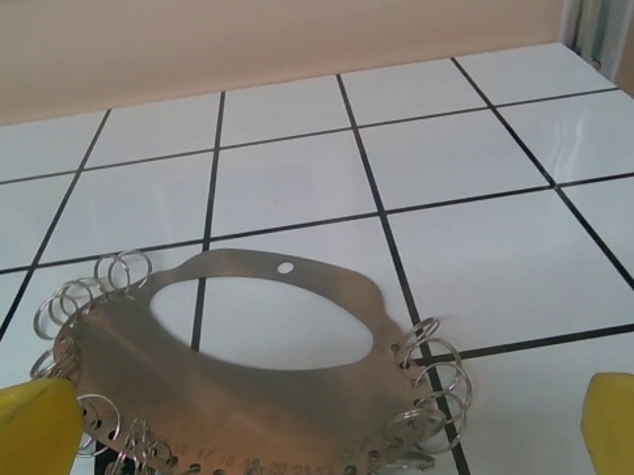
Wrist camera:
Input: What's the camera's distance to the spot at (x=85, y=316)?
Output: Maybe 25.6 cm.
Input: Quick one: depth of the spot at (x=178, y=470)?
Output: Depth: 19.1 cm.
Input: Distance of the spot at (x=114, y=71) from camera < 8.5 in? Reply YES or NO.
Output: NO.
